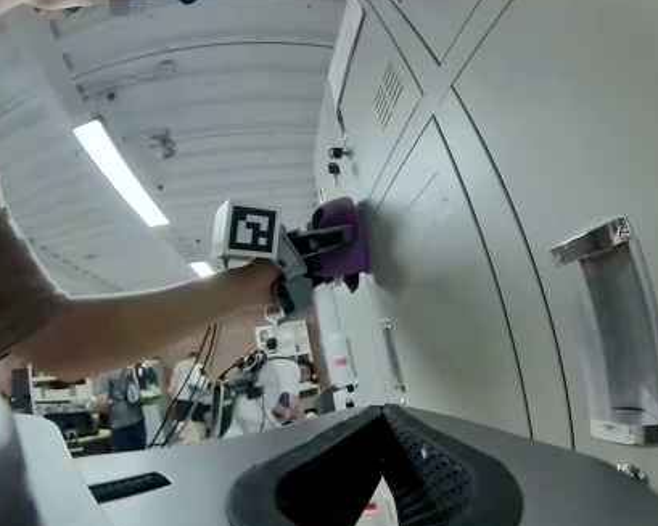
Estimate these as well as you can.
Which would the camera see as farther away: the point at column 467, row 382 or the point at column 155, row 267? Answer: The point at column 155, row 267
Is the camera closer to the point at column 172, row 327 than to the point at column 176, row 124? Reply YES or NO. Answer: YES
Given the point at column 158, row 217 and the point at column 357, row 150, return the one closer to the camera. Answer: The point at column 357, row 150
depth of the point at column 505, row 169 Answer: 0.119 meters
